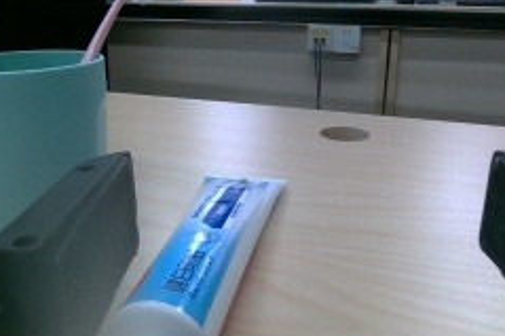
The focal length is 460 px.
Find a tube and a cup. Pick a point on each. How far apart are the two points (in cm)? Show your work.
Tube: pixel (165, 322), depth ≈ 15.0 cm
Cup: pixel (20, 100), depth ≈ 21.4 cm
Gap across the image ≈ 11.5 cm
Depth gap = 21.4 − 15.0 = 6.4 cm
Total distance = √(gap across the image² + depth gap²) = √(11.5² + 6.4²) = 13.2 cm
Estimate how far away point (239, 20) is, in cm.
145.9
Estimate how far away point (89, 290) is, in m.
0.07
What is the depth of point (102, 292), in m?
0.08
